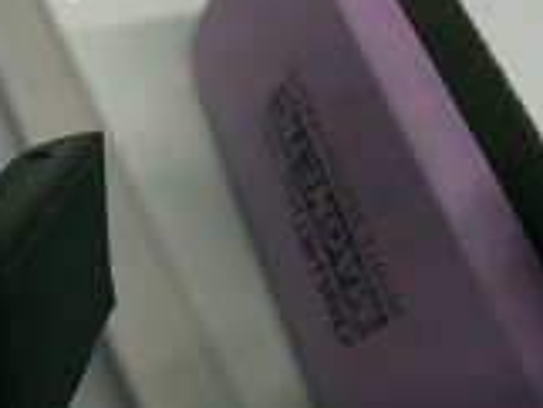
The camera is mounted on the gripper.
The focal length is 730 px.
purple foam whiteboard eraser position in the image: [396, 261]
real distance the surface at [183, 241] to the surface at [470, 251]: 7.5cm
